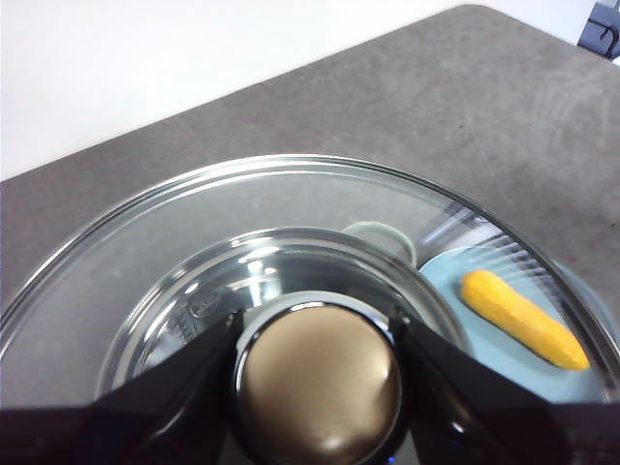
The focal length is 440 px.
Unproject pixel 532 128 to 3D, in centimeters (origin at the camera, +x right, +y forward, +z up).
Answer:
(32.3, 66.5, 15.7)

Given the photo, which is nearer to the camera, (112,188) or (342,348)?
(342,348)

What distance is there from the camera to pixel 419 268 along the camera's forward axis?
49.0 cm

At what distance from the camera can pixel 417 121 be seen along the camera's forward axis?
676mm

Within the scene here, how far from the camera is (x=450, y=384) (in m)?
0.09

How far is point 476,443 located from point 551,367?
406 millimetres

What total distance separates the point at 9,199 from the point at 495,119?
0.70m

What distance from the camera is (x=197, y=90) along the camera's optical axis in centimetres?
69.4

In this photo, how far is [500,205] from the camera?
563 millimetres

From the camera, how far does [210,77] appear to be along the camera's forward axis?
69.3 cm

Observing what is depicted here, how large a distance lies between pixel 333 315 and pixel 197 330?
0.291 ft

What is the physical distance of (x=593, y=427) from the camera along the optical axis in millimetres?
54

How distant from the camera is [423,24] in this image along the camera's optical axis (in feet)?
2.89

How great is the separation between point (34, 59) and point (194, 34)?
20.8cm

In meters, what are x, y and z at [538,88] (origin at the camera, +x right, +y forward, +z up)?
(0.366, 0.733, 0.239)

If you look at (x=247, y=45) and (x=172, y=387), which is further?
(x=247, y=45)

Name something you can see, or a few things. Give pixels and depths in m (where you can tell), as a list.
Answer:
- lid (146, 263)
- plate (455, 301)
- corn (523, 318): 0.423 m

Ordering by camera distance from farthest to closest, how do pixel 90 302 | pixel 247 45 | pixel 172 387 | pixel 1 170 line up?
pixel 247 45
pixel 1 170
pixel 90 302
pixel 172 387
